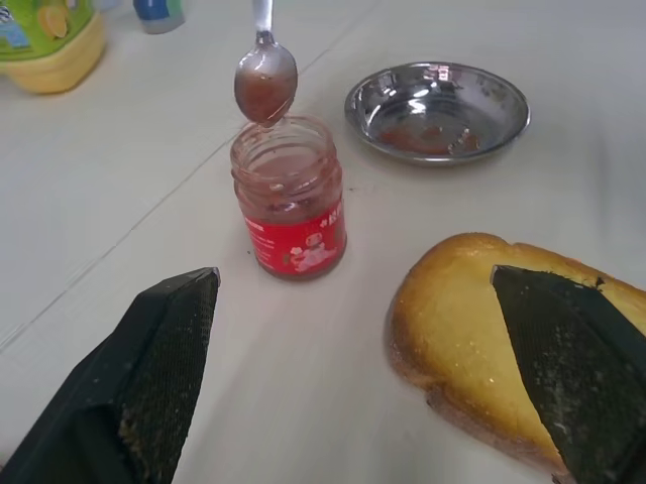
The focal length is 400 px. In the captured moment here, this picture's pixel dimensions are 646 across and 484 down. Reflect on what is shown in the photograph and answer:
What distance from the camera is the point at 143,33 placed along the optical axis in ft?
1.73

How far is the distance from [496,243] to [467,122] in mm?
148

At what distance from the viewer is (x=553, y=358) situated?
7.7cm

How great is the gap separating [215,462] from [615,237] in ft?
0.84

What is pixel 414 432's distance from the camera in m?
0.18

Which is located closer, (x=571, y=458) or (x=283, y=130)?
(x=571, y=458)

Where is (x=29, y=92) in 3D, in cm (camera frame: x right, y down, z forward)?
(-33.0, -16.9, 43.8)

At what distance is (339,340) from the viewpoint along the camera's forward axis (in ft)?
0.69

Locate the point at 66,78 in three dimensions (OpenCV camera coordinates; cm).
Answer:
(-27.4, -17.5, 41.5)

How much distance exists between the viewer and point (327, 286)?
0.23 m

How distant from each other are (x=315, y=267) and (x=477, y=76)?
234 millimetres

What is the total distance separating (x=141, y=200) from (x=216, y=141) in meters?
0.08

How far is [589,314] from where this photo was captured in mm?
69

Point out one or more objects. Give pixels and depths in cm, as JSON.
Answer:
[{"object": "slice", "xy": [454, 333], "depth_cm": 18.7}, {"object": "jar", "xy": [291, 197], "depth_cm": 18.9}]

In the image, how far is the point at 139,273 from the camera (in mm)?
253

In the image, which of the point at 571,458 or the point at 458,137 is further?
the point at 458,137

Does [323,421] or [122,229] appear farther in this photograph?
[122,229]

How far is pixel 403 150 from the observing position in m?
0.28
